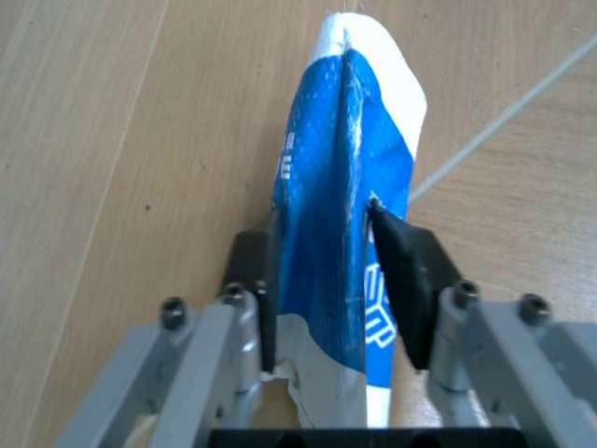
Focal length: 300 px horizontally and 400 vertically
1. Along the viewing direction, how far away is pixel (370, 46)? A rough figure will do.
Looks like 12cm.
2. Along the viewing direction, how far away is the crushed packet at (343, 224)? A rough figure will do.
Looks like 11cm.
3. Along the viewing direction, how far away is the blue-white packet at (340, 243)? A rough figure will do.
Looks like 11cm.
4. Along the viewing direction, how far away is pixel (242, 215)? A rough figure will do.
Looks like 18cm.
